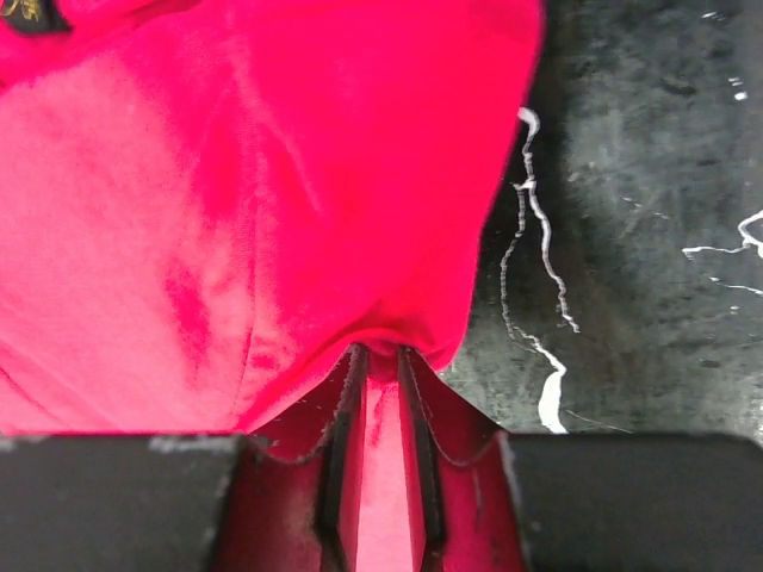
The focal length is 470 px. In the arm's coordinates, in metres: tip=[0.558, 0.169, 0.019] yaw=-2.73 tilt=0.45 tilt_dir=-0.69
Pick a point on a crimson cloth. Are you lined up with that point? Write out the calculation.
Crimson cloth: at (247, 185)
Spot straight below the gripper: (380, 351)
Error right in the picture: about -0.036 m
Error up in the picture: about 0.053 m
Picture right, in the arm's axes = (cos(yaw), sin(yaw)) = (cos(-2.73), sin(-2.73)) = (-0.916, -0.400)
Picture up, in the arm's axes = (-sin(yaw), cos(yaw)) = (0.400, -0.916)
Move = error right * picture right + error up * picture up = -0.036 * (-0.916, -0.400) + 0.053 * (0.400, -0.916) = (0.054, -0.034) m
Goal = tip + move = (0.558, 0.169) + (0.054, -0.034) = (0.612, 0.135) m
Length of the move = sqrt(0.054^2 + (-0.034)^2) = 0.064 m
Lined up (within 0.02 m)? 0.064 >= 0.02, so no
